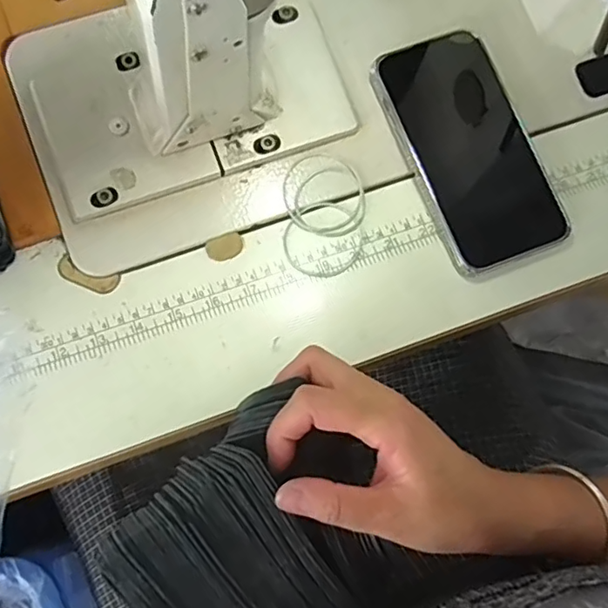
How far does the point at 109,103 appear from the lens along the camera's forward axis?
367 millimetres

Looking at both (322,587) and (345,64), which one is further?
(345,64)

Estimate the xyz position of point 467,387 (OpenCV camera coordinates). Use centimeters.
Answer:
(15.4, 8.0, 54.9)

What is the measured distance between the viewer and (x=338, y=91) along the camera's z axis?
39.6 cm

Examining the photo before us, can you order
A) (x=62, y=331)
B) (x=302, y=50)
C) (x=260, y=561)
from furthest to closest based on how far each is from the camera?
1. (x=302, y=50)
2. (x=62, y=331)
3. (x=260, y=561)

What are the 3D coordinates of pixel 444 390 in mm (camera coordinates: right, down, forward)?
(133, 84, 551)

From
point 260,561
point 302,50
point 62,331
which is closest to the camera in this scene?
point 260,561

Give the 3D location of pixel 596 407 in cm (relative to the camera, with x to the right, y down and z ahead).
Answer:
(34.4, 12.3, 69.3)

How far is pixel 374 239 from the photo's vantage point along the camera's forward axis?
0.383 metres

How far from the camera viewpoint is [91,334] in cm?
34.8

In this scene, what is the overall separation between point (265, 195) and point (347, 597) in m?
0.247

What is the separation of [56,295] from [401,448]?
0.234m

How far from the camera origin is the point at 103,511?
490 mm

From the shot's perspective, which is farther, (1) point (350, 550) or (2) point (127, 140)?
(2) point (127, 140)

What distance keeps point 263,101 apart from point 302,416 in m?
0.209

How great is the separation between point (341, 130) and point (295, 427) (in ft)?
0.705

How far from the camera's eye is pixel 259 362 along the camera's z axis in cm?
35.2

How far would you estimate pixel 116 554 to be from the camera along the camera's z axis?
24.7cm

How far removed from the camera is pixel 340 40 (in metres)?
0.403

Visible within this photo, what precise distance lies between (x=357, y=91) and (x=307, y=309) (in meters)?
0.159

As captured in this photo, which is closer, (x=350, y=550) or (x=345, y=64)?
(x=350, y=550)

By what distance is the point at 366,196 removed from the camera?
391mm

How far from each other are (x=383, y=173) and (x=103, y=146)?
189mm
